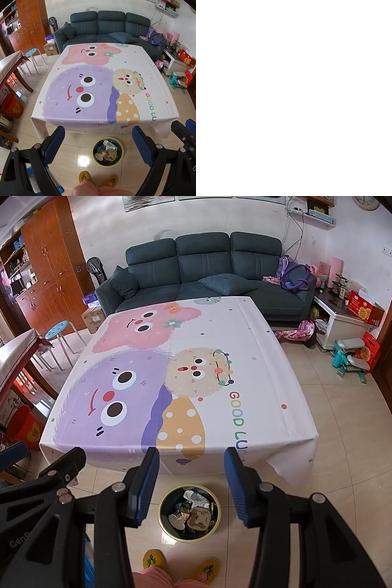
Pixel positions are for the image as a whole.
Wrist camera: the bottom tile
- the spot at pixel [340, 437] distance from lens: 89.9 centimetres
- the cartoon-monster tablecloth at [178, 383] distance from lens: 41.6 centimetres
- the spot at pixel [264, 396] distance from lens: 36.7 centimetres
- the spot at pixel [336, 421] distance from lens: 97.0 centimetres
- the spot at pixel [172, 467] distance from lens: 38.5 centimetres
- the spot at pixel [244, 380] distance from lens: 40.1 centimetres
